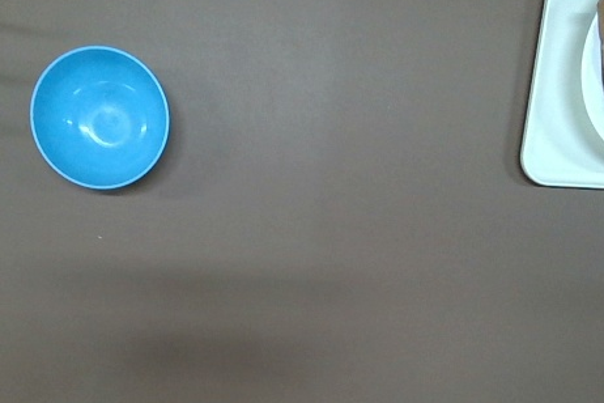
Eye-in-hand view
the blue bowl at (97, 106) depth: 53 cm.
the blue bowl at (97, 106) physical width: 14 cm.
